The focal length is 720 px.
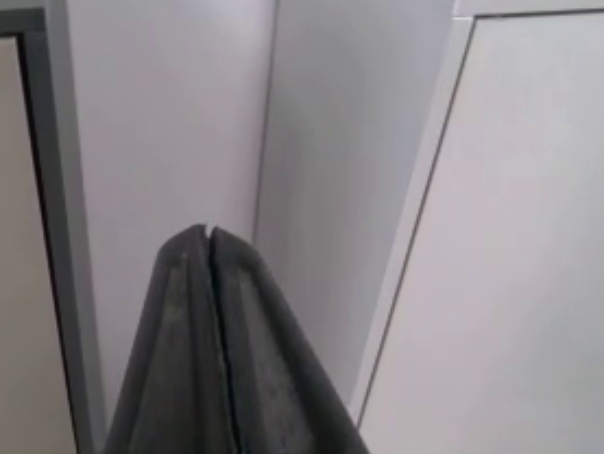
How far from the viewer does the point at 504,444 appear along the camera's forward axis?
1.729ft

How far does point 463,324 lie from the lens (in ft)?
1.432

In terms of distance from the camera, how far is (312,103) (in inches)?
19.67

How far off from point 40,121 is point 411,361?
26.6 cm

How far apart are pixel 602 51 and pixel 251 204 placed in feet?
1.240

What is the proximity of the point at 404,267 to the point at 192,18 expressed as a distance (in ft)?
0.905

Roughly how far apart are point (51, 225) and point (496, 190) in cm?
21.8

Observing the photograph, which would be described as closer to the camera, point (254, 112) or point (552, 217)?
point (552, 217)

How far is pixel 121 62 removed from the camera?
559 millimetres

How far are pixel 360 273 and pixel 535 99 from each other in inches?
5.34

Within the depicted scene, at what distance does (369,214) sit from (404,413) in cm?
14.6

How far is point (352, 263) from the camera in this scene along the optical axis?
0.444 m

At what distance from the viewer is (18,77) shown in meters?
0.278

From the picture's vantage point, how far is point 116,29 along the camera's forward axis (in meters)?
0.543

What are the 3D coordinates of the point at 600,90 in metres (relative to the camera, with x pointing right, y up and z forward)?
(0.130, 0.060, 0.357)

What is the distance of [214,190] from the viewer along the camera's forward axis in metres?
0.654

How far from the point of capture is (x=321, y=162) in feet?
1.597

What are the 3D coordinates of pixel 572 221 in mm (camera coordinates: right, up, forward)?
(136, 1, 406)

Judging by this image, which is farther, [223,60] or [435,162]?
[223,60]

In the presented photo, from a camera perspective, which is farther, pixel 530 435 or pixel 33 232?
pixel 530 435

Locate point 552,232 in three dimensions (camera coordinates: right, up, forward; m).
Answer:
(0.127, -0.004, 0.407)
